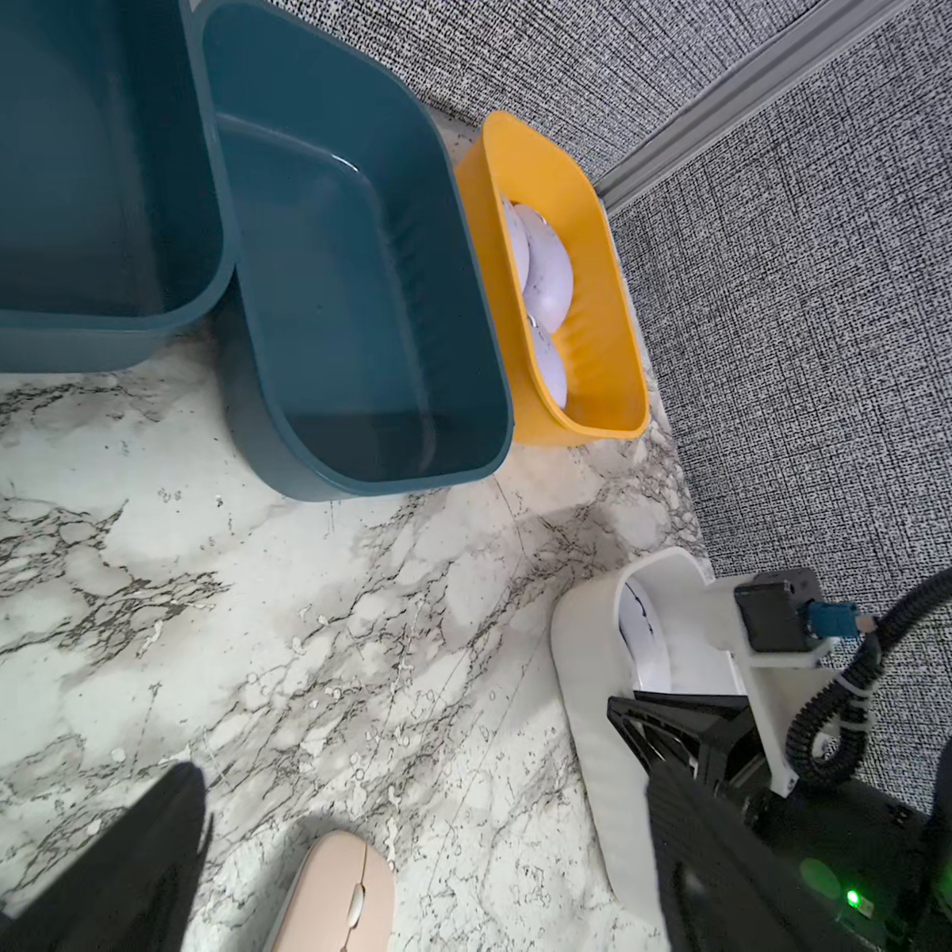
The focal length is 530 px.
the pink mouse L/R of the jaws	Left.
Tool tip up/down in camera frame to the pink mouse	Down.
jaw tips to the pink mouse forward along the tool axis	7 cm.
